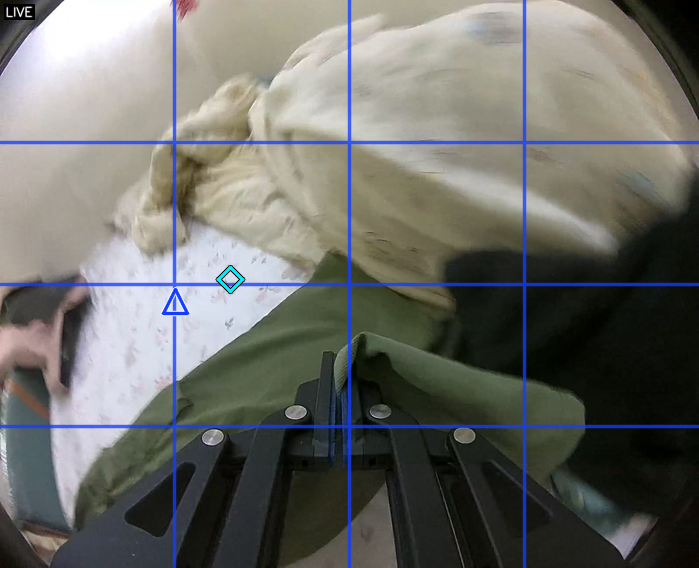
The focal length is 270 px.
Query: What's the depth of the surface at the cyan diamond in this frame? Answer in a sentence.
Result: The distance between the lens and the surface at the cyan diamond is 469 mm.
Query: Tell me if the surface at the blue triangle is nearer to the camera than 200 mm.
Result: No
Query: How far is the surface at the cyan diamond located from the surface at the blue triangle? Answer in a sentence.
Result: The direct distance between the surface at the cyan diamond and the surface at the blue triangle works out to 147 mm.
